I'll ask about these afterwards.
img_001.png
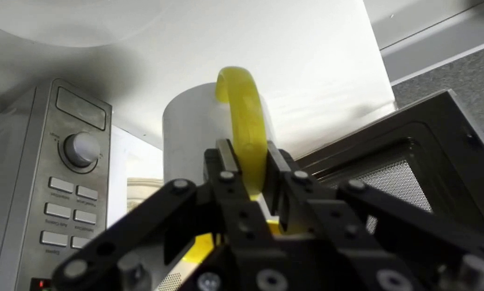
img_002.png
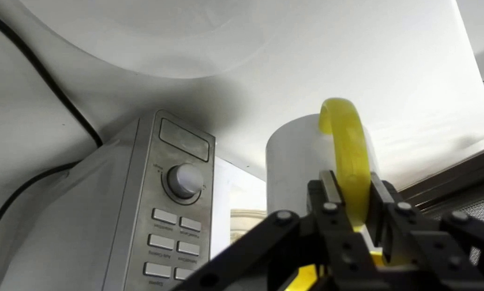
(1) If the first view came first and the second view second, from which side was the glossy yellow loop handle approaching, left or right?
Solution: Left.
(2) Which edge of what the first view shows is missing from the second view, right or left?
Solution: Right.
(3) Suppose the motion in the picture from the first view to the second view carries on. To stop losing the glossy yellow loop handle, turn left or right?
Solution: Right.
